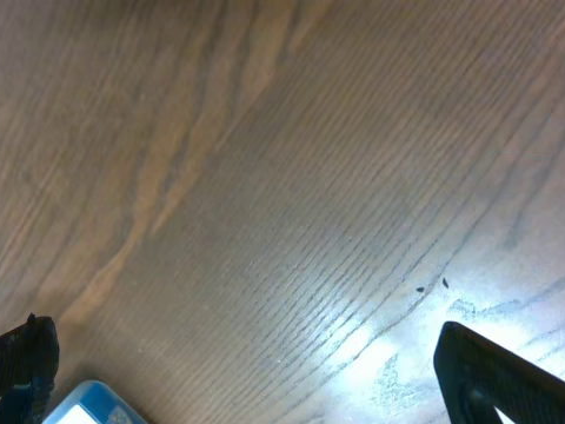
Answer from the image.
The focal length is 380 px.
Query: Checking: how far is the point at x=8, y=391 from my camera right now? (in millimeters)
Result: around 73 mm
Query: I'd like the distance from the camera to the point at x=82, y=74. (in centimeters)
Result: around 24.2 cm
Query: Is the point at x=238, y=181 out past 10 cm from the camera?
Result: yes
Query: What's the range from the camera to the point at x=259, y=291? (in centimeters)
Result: around 26.5 cm
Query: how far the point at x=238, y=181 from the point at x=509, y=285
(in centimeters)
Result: around 18.0 cm
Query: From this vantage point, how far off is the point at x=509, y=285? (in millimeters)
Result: around 248 mm
